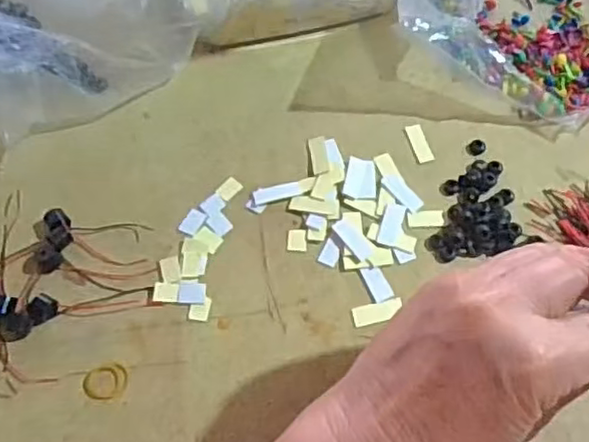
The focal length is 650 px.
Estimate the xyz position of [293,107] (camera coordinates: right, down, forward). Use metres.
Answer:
(0.001, -0.075, 0.423)

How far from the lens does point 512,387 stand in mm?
222

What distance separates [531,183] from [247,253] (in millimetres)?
179

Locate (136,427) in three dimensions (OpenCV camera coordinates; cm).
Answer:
(-7.5, 10.0, 34.1)

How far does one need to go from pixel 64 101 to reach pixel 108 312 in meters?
0.135

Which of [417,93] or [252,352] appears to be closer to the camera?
[252,352]

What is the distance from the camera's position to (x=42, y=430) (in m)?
0.340

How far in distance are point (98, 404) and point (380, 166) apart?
20.2cm

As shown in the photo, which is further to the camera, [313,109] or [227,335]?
[313,109]

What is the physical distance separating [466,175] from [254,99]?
145 millimetres

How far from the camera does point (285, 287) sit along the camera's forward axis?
370 mm

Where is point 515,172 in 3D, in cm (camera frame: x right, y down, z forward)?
(13.9, -3.1, 39.5)

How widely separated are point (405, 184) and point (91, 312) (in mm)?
190

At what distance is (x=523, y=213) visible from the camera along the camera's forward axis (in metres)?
0.384

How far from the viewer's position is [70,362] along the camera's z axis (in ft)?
1.163

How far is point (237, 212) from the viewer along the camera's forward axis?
391mm

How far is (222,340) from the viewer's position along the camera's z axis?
0.358 metres

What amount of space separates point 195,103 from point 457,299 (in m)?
0.248

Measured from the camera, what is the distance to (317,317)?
36.2cm

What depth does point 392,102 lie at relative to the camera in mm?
425
